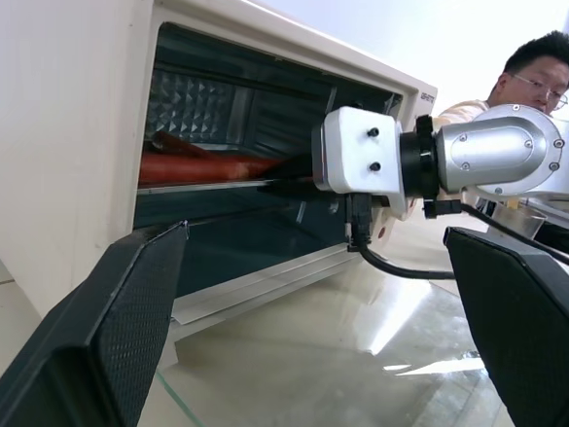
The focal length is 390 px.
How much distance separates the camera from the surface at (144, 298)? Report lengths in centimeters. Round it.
7 cm.

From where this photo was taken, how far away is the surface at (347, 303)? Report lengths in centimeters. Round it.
33 cm.

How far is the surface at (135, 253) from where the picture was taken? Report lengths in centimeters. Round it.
7 cm.

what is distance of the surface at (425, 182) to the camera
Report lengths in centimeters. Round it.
24 cm.

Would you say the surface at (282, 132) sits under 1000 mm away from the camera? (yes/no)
Yes.

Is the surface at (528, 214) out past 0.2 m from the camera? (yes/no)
Yes.

